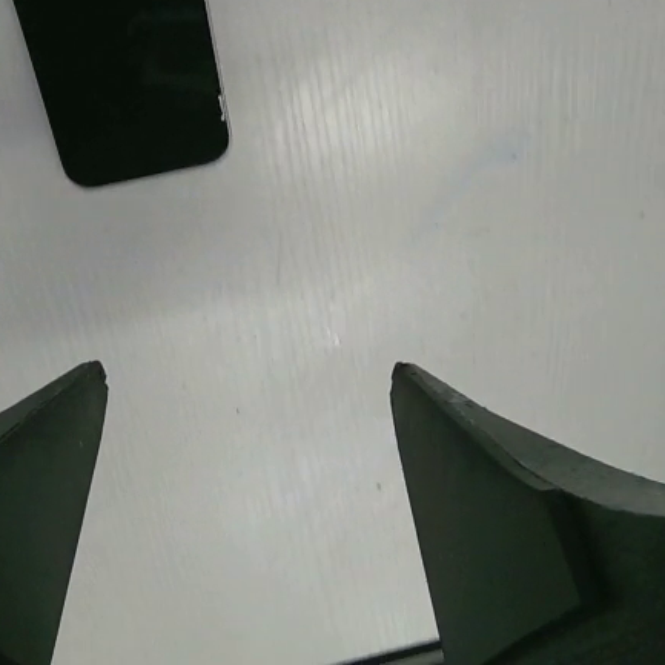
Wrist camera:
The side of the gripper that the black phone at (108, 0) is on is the left.
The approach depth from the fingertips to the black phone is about fifteen centimetres.
